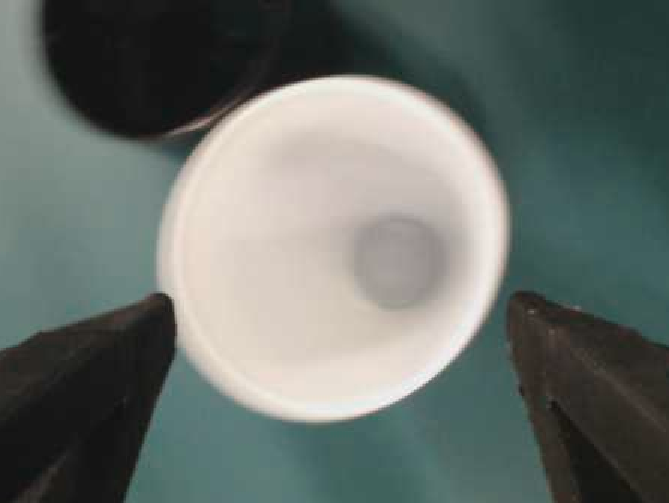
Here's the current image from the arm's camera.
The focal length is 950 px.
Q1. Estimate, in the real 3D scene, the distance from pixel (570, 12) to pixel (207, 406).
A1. 16.4 centimeters.

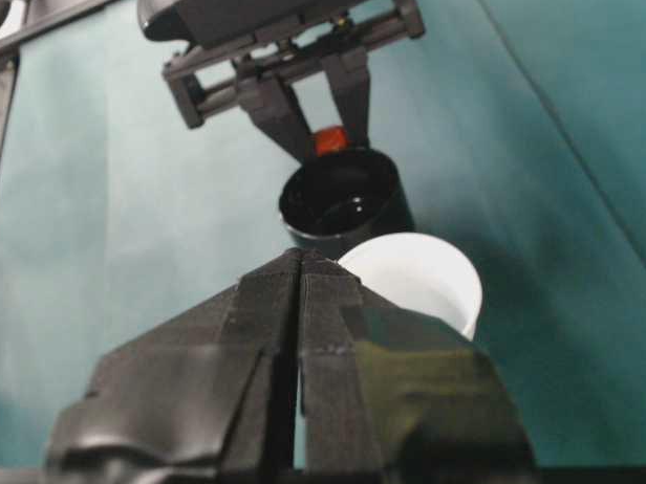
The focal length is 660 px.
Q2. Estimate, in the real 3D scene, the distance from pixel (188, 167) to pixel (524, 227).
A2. 27.2 centimeters.

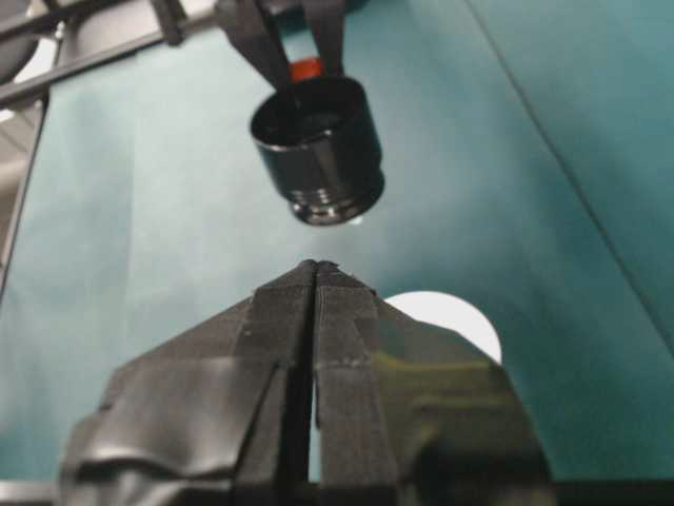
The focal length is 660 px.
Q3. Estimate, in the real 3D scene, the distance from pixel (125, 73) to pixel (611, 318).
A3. 57.6 centimeters.

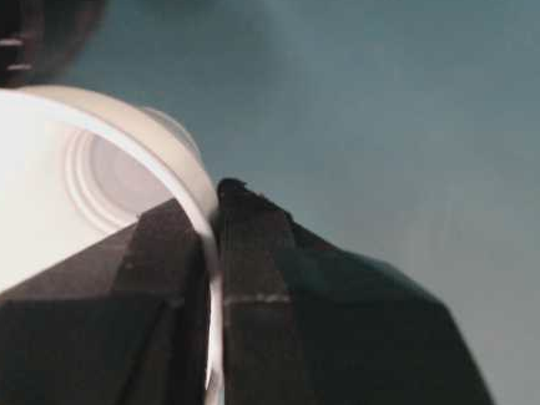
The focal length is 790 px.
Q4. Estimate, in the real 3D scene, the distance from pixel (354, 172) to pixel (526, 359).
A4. 9.7 centimeters.

